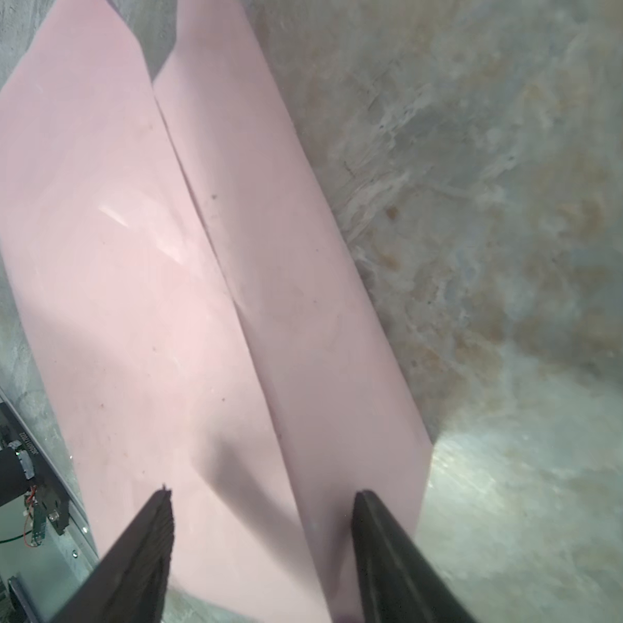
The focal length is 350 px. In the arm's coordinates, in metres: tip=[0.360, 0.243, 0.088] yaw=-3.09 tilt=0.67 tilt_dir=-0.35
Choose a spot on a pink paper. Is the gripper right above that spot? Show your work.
Pink paper: pixel (159, 351)
Spot straight below the gripper: (270, 509)
Offset right in the image ≈ -0.041 m
Offset up in the image ≈ 0.034 m
Image right, in the arm's axes = (cos(yaw), sin(yaw)) = (cos(-3.09), sin(-3.09)) = (-0.999, -0.052)
Image up, in the arm's axes = (-sin(yaw), cos(yaw)) = (0.052, -0.999)
Move = offset right × image right + offset up × image up = -0.041 × (-0.999, -0.052) + 0.034 × (0.052, -0.999) = (0.043, -0.032) m
New position = tip + move = (0.360, 0.243) + (0.043, -0.032) = (0.403, 0.211) m
Length of the move = √(0.043² + (-0.032)²) = 0.054 m
Lined up (within 0.02 m)? 0.054 ≥ 0.02, so no
